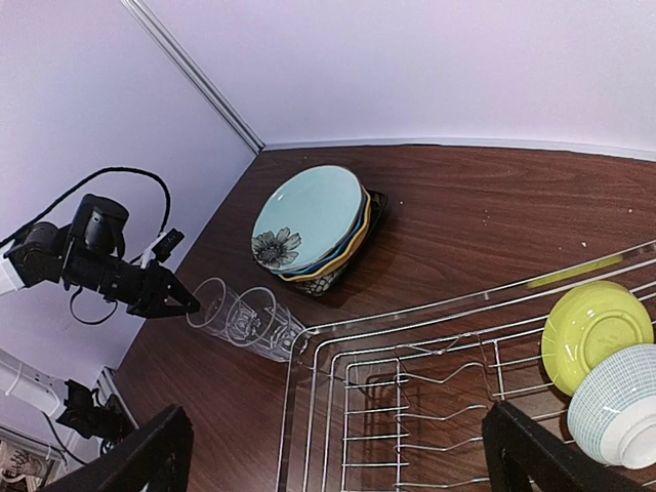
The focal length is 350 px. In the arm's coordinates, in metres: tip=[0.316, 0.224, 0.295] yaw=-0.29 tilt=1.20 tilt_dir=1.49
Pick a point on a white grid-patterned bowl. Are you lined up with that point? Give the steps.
White grid-patterned bowl: pixel (622, 379)
Where the gripper would land if lowered straight down: (473, 466)
Gap right in the image ~ 0.138 m
Gap up in the image ~ 0.023 m
Image right, in the arm's axes = (cos(yaw), sin(yaw)) = (cos(-0.29), sin(-0.29)) = (0.958, -0.286)
Image up, in the arm's axes = (-sin(yaw), cos(yaw)) = (0.286, 0.958)
Move = gap right * image right + gap up * image up = 0.138 * (0.958, -0.286) + 0.023 * (0.286, 0.958) = (0.139, -0.017) m
Target = tip + move = (0.316, 0.224) + (0.139, -0.017) = (0.455, 0.207) m
Distance to move = sqrt(0.139**2 + (-0.017)**2) = 0.140 m
Lined up (within 0.02 m)? 0.140 >= 0.02, so no
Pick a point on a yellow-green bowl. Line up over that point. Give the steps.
Yellow-green bowl: pixel (598, 320)
Where the gripper would land if lowered straight down: (473, 466)
Gap right in the image ~ 0.137 m
Gap up in the image ~ 0.077 m
Image right, in the arm's axes = (cos(yaw), sin(yaw)) = (cos(-0.29), sin(-0.29)) = (0.958, -0.286)
Image up, in the arm's axes = (-sin(yaw), cos(yaw)) = (0.286, 0.958)
Move = gap right * image right + gap up * image up = 0.137 * (0.958, -0.286) + 0.077 * (0.286, 0.958) = (0.153, 0.035) m
Target = tip + move = (0.316, 0.224) + (0.153, 0.035) = (0.469, 0.259) m
Distance to move = sqrt(0.153**2 + 0.035**2) = 0.157 m
Lined up to begin with (within 0.02 m)? 0.157 >= 0.02, so no
